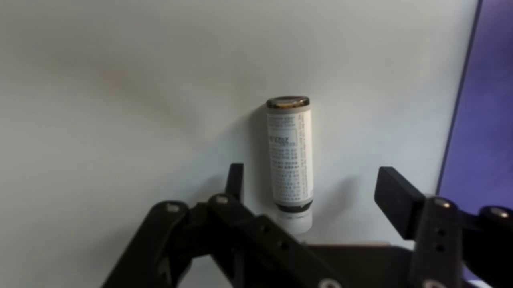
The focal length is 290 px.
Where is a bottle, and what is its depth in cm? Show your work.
Position in the image: (292, 156)
Edges: (269, 166), (313, 164)
Span in the image = sqrt((313 - 269)^2 + (166 - 164)^2) = 44 px
True span: about 2.3 cm
Distance = focal length * true span / span in the image = 290 * 2.3 / 44 = 15.2 cm
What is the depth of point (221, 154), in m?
0.176
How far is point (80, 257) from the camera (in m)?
0.194
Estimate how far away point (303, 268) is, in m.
0.075
